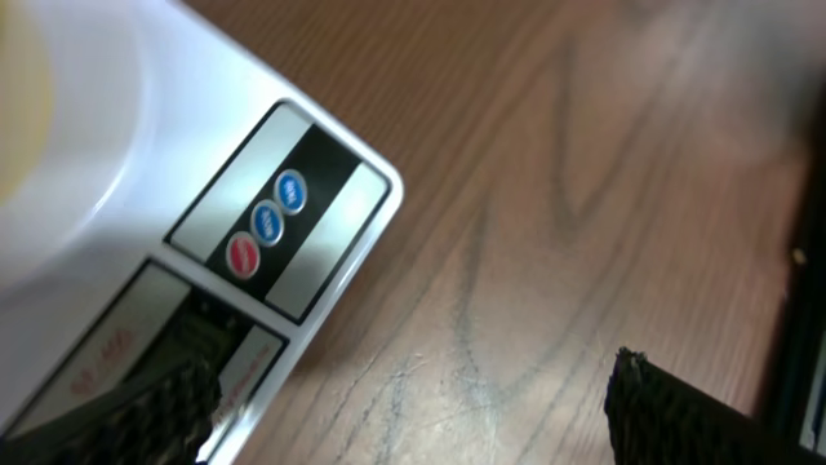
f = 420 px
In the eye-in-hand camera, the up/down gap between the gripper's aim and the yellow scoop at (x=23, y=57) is 6.5 centimeters up.
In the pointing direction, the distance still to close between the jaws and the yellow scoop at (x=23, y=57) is 5.9 centimeters.
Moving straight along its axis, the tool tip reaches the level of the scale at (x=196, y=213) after 6.2 centimeters.
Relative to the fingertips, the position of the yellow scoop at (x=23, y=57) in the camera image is higher.
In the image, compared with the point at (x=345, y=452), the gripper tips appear higher.
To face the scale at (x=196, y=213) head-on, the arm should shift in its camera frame up.
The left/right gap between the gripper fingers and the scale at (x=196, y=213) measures 7.5 centimeters to the left.
